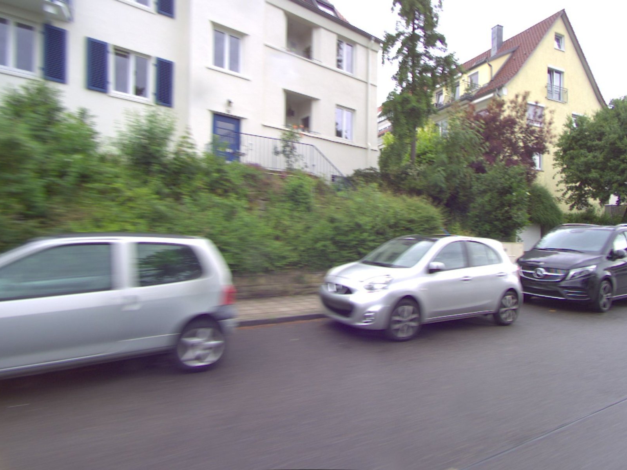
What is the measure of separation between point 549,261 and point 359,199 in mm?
4750

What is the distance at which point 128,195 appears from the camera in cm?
832

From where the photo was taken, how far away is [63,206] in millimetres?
7061

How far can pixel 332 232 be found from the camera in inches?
370

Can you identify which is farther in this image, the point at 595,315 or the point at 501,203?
the point at 501,203

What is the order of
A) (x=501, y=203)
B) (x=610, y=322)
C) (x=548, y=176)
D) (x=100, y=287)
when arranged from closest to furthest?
(x=100, y=287)
(x=610, y=322)
(x=501, y=203)
(x=548, y=176)

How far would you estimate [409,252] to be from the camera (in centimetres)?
743

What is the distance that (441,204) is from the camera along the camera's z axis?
49.6 feet

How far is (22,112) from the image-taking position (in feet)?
25.9

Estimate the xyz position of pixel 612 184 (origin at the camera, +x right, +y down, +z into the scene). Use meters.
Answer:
(14.51, -2.34, 18.73)

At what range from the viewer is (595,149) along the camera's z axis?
20.0m

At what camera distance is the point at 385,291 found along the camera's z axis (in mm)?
5435

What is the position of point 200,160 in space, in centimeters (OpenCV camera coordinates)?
(-295, -187, 1007)

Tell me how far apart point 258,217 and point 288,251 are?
102 cm

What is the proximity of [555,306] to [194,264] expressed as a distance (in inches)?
299

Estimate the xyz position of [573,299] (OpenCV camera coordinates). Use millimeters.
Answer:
(6155, 1459, 9119)

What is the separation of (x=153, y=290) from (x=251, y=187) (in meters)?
6.61

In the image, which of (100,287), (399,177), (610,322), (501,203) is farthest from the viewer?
(399,177)

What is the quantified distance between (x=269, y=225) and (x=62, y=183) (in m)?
4.04

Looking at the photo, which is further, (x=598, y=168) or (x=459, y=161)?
(x=598, y=168)

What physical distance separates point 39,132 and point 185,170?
3.04 meters

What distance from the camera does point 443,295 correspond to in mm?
5996
